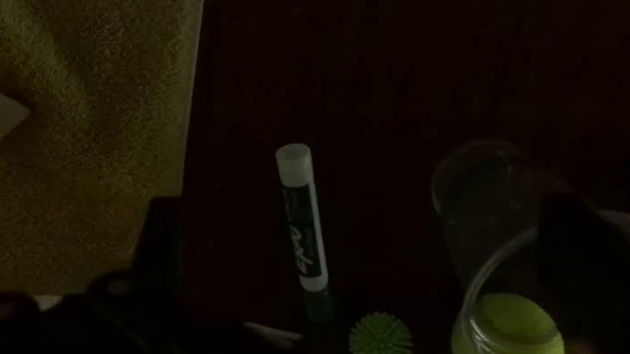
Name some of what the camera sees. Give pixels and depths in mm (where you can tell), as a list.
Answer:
- small spiky green ball [382,340]: 427 mm
- marker [301,225]: 367 mm
- clear cup [474,206]

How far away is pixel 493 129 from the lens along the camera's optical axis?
377 millimetres

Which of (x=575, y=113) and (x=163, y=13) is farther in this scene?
(x=575, y=113)

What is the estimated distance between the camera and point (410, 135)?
1.211 ft

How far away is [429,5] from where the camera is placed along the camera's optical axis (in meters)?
0.332

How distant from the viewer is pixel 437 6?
1.093 feet

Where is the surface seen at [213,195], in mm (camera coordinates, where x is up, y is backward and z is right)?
(-10, -367, -57)

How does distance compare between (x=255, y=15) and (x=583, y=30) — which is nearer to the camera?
(x=255, y=15)

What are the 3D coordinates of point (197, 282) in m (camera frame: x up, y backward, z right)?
(-0.063, -0.395, -0.071)

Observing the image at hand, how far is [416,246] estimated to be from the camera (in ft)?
1.344

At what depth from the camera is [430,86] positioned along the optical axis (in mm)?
356

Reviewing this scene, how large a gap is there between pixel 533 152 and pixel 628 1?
92 millimetres

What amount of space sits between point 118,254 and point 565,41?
0.866ft

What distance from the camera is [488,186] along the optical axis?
36.4 centimetres

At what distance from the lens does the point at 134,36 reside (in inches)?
11.92

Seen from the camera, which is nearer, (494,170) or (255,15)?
(255,15)

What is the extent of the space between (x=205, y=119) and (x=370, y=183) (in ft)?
0.335
